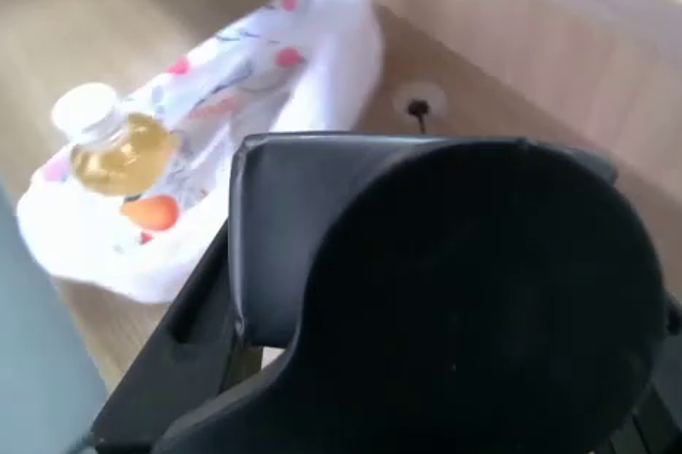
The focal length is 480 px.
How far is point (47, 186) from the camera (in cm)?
40.4
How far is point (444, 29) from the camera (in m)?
0.55
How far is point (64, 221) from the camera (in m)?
0.39
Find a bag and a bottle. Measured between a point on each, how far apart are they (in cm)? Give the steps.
Bag: at (279, 76), depth ≈ 51.1 cm
Bottle: at (130, 165), depth ≈ 32.2 cm
Gap in the image plane ≈ 13.6 cm
Depth gap = 51.1 - 32.2 = 18.9 cm
Straight-line distance = √(gap in the image plane² + depth gap²) = √(13.6² + 18.9²) = 23.3 cm
